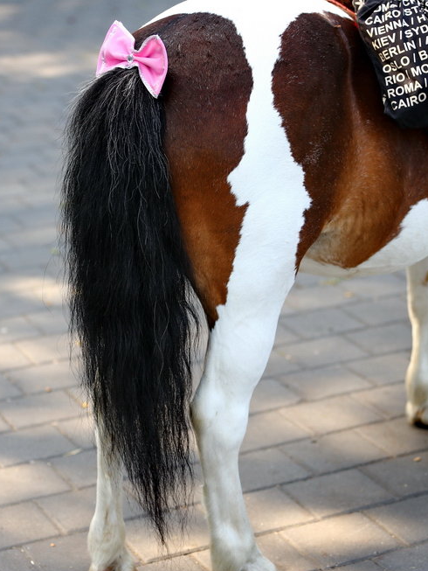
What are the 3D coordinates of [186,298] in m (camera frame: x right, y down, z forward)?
(-0.07, 0.03, 4.60)

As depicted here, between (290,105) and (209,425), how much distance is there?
86 centimetres

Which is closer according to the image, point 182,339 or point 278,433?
point 182,339

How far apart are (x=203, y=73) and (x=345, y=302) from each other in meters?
4.61

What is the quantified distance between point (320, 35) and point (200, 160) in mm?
472

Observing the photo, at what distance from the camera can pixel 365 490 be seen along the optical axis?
6229 mm

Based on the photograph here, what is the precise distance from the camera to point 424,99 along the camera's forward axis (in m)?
4.70

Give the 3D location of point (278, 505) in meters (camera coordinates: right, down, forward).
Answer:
(0.21, 0.71, 6.03)

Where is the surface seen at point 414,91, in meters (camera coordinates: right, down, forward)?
(0.50, -0.49, 4.67)

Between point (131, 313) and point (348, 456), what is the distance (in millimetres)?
2281

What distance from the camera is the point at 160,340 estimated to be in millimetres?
4520

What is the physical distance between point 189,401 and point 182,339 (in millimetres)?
292

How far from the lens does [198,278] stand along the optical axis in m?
4.65

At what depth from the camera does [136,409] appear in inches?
180

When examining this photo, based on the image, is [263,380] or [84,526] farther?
[263,380]

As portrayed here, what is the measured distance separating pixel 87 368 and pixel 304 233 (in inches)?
25.3

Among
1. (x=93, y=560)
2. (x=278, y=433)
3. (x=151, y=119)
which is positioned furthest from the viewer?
(x=278, y=433)

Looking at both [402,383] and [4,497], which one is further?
[402,383]

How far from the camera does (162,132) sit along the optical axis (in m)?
4.42

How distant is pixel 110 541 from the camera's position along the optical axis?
5.15 m

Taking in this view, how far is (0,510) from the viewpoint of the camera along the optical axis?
5.93 metres

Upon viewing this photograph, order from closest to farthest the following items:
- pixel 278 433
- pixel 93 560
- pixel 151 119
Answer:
pixel 151 119, pixel 93 560, pixel 278 433

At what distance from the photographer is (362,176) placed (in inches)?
189
